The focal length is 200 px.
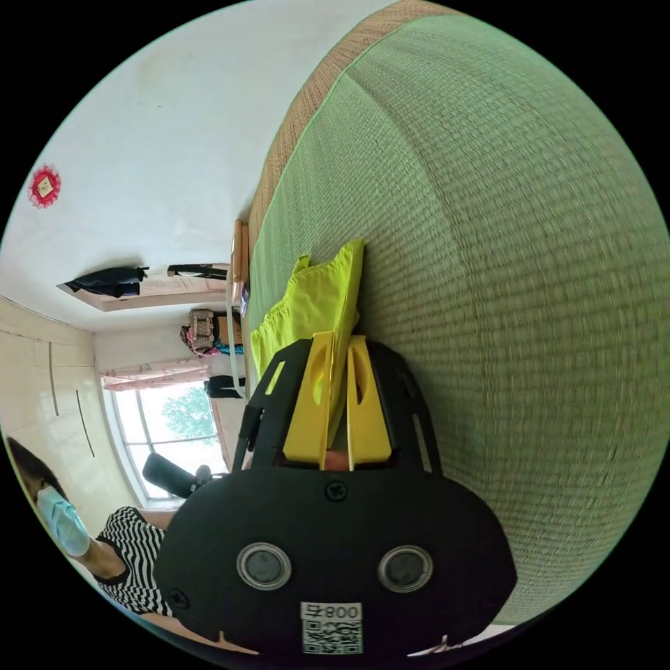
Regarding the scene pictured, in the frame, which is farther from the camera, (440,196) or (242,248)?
(242,248)

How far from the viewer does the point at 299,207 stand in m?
0.372

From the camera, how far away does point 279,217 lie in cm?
50.3

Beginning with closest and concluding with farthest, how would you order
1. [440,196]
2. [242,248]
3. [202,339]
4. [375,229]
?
[440,196]
[375,229]
[242,248]
[202,339]

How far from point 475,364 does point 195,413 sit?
5.208 m

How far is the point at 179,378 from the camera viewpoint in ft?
11.183

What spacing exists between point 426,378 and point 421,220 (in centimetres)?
13.4

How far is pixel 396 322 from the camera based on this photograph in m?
0.179

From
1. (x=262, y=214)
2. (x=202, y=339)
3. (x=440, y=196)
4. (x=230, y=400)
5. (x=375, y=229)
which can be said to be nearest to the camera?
(x=440, y=196)

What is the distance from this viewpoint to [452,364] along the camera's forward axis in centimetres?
13.1

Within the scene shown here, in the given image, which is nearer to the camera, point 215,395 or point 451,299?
point 451,299

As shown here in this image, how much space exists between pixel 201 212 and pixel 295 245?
1.082 m

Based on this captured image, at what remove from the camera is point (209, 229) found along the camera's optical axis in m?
1.112

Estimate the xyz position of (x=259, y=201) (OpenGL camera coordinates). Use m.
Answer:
(-0.358, 0.689, -0.773)

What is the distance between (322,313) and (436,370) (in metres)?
0.168

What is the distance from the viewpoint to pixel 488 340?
0.105 m

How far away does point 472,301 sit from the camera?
0.113m

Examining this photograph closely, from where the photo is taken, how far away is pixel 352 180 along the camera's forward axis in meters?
0.208

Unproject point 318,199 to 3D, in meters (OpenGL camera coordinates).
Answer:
(-0.025, 0.253, -0.292)

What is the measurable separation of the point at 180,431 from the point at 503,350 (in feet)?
18.311

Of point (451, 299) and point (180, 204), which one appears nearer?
point (451, 299)

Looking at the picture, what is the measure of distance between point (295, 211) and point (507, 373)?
19.06 inches

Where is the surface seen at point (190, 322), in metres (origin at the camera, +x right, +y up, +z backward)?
(-2.564, 0.369, -2.976)
